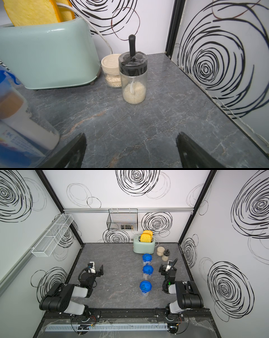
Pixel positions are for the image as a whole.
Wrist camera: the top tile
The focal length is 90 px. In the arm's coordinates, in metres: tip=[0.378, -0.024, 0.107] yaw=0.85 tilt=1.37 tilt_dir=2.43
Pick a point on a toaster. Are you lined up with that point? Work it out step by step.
Toaster: pixel (47, 53)
Going straight down, the gripper lands at: (135, 166)
Gap right in the image ≈ -0.197 m
Gap up in the image ≈ 0.170 m
Image right, in the arm's axes = (cos(yaw), sin(yaw)) = (cos(0.85), sin(0.85)) = (0.660, 0.751)
Image up, in the arm's axes = (-sin(yaw), cos(yaw)) = (-0.751, 0.660)
Move = gap right × image right + gap up × image up = -0.197 × (0.660, 0.751) + 0.170 × (-0.751, 0.660) = (-0.258, -0.036) m
Goal = tip + move = (0.378, -0.024) + (-0.258, -0.036) = (0.120, -0.060) m
Distance to move = √((-0.258)² + (-0.036)²) = 0.260 m
Lined up (within 0.02 m)? 0.260 ≥ 0.02, so no
